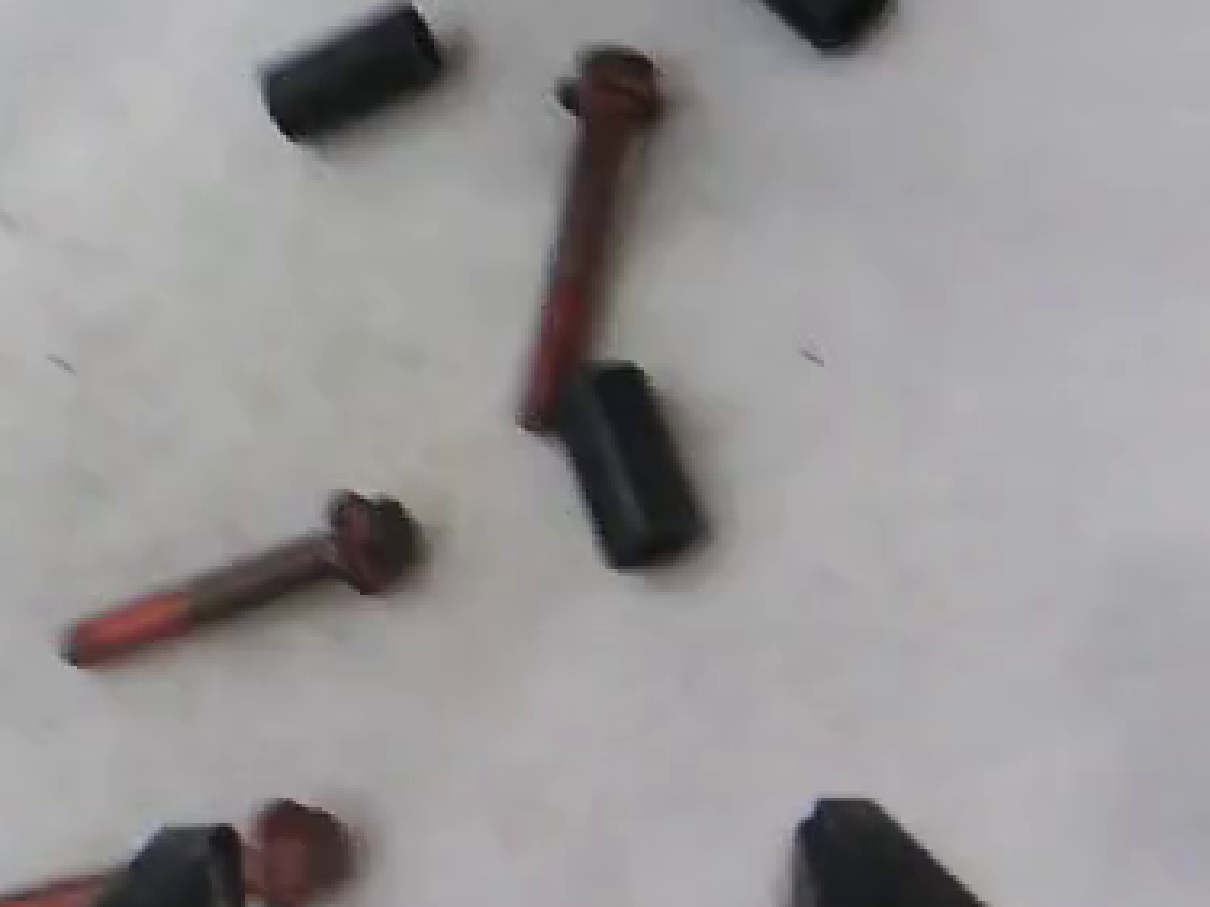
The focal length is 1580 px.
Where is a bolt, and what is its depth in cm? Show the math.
Pixel: (613, 91)
Endpoints: (578, 367), (615, 50)
Apparent size = √((615 - 578)² + (367 - 50)²) = 319 px
Actual size ≈ 6.1 cm
Distance = focal length · actual size / apparent size = 1580 · 6.1 / 319 = 30.2 cm
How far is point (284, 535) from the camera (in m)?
0.305
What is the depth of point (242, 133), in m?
0.344
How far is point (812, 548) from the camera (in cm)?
27.0
